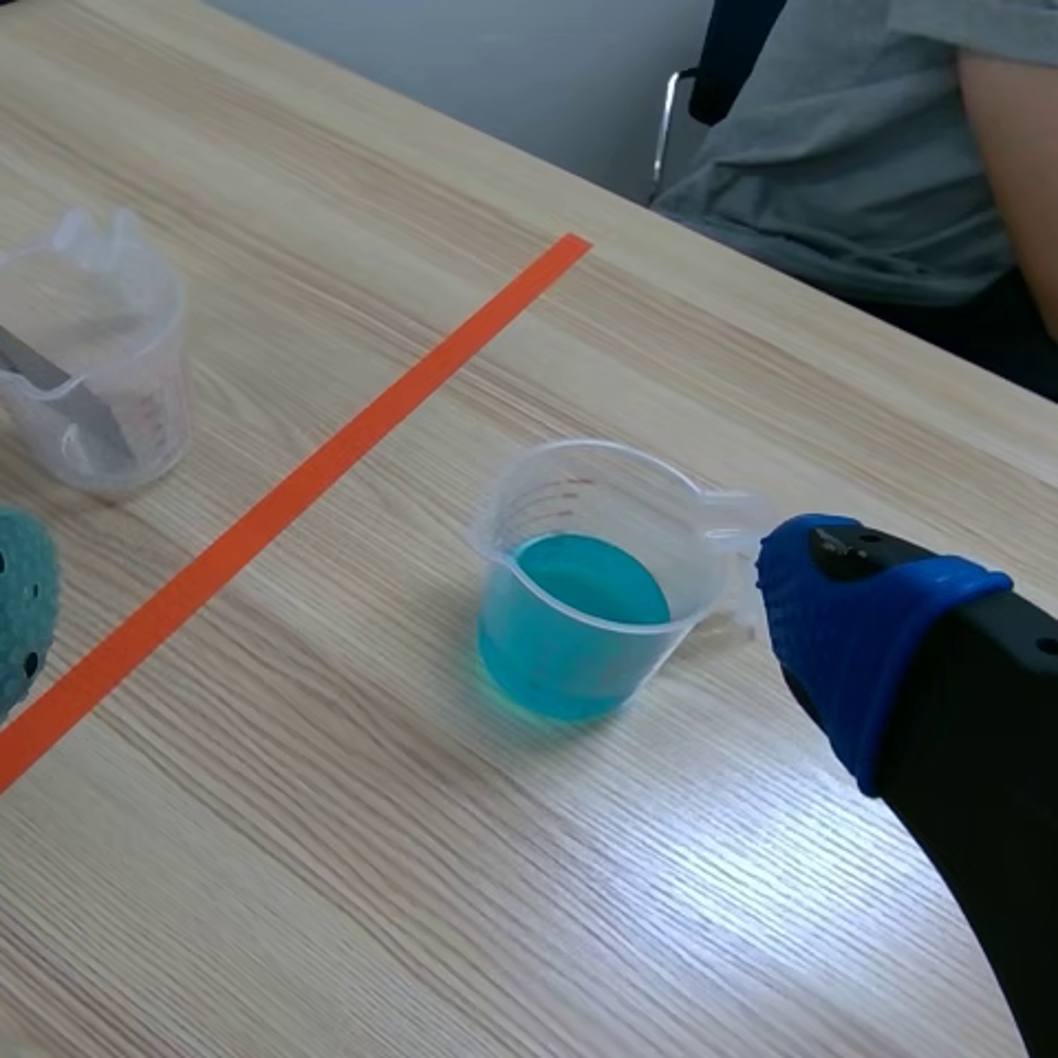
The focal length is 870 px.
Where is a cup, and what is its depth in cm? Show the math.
Location: (611, 552)
Opposite edges: (589, 720), (635, 450)
Apparent size = √((635 − 589)² + (720 − 450)²) = 274 px
Actual size ≈ 11.2 cm
Depth = focal length × actual size / apparent size = 870 × 11.2 / 274 = 35.6 cm
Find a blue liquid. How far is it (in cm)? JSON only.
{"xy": [571, 671], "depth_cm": 32.9}
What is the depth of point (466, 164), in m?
0.605
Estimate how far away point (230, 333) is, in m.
0.481
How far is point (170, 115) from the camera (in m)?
0.598
